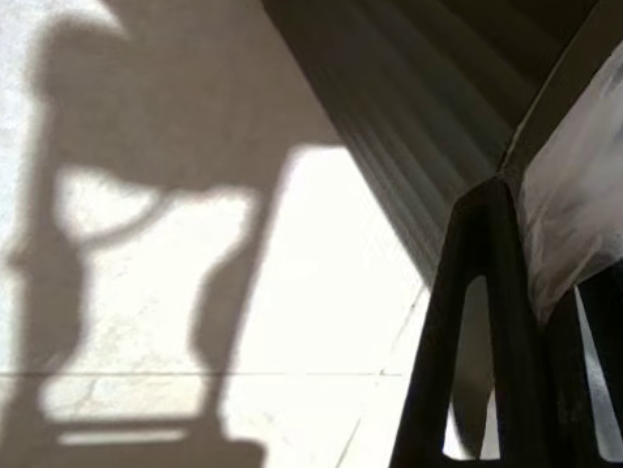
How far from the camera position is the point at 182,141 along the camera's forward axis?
1.473ft

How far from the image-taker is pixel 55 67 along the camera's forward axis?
0.41 metres

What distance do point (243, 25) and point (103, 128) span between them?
0.08m

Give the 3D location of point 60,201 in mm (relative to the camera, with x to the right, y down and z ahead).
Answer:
(-122, -15, 446)

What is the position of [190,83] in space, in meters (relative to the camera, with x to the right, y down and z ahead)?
(-0.058, -0.073, 0.433)

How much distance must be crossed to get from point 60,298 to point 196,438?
0.15m

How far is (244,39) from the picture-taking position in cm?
43.0

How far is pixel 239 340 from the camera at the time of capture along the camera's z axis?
1.760 feet

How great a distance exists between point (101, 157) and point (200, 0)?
0.09 m

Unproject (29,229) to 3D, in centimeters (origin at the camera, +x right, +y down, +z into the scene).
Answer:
(-13.8, -0.2, 44.8)

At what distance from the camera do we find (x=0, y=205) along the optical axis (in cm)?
43.6

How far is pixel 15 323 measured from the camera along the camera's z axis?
47.6 cm

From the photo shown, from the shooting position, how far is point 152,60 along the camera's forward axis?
422 millimetres

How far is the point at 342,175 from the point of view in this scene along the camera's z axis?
1.627 feet

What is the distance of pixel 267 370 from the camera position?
1.833 ft
